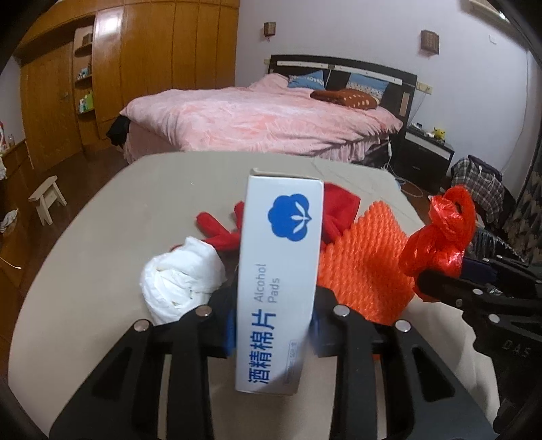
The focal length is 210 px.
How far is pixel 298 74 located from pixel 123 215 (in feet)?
8.832

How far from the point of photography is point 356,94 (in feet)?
4.592

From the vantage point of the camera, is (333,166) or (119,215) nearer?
(119,215)

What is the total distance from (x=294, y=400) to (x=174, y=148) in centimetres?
67.6

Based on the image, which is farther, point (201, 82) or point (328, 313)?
point (201, 82)

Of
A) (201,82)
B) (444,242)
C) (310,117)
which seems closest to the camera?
(444,242)

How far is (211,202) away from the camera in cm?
27.0

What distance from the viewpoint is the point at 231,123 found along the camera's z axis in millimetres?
565

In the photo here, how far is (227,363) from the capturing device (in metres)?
0.122

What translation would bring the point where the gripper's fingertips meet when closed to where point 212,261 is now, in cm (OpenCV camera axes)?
(-4.7, -0.4, 2.6)

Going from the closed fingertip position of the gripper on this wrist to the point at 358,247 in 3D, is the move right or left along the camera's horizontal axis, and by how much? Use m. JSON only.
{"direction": "right", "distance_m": 0.070}

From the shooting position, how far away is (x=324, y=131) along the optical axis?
2.493ft

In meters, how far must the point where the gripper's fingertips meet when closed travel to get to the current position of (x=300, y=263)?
0.058

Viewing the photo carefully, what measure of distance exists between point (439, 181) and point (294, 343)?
2001 mm

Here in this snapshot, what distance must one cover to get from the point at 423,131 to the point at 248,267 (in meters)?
2.140

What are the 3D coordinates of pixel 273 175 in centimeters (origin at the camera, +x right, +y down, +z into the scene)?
(0.1, -1.8, 7.8)

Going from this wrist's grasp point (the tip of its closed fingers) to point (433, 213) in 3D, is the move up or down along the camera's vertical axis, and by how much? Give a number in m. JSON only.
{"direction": "up", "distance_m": 0.040}

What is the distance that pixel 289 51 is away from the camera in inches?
81.81

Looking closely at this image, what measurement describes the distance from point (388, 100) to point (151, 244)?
2229mm

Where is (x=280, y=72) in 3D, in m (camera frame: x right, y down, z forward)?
(0.105, -2.011, 2.273)

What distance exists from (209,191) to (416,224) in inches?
12.48

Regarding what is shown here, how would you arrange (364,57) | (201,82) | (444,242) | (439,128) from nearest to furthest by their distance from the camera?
1. (444,242)
2. (439,128)
3. (364,57)
4. (201,82)

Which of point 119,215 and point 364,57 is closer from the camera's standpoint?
point 119,215

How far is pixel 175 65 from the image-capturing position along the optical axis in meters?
2.094

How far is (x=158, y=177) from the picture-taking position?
1.051 ft

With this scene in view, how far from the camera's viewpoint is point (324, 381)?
0.373 feet

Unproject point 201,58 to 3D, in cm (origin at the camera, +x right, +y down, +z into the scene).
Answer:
(-107.6, -249.9, 229.6)
